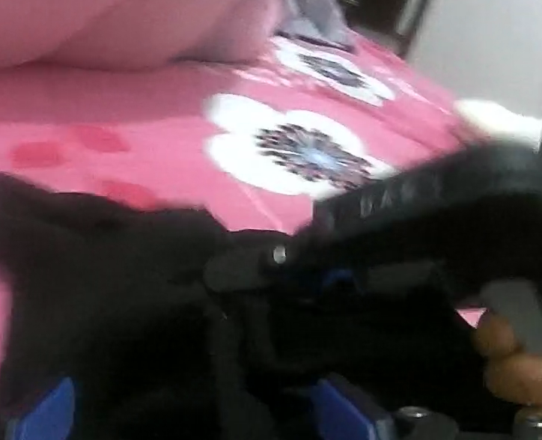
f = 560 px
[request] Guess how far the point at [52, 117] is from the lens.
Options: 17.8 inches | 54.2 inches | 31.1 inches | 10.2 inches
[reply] 17.8 inches
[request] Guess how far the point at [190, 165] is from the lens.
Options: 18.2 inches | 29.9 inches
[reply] 18.2 inches
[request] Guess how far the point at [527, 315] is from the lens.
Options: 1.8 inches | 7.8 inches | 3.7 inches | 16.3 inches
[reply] 7.8 inches
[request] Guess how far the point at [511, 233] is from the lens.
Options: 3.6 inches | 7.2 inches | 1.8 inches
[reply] 7.2 inches
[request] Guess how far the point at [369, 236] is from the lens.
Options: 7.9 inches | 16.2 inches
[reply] 7.9 inches
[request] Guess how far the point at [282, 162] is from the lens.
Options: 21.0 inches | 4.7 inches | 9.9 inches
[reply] 21.0 inches
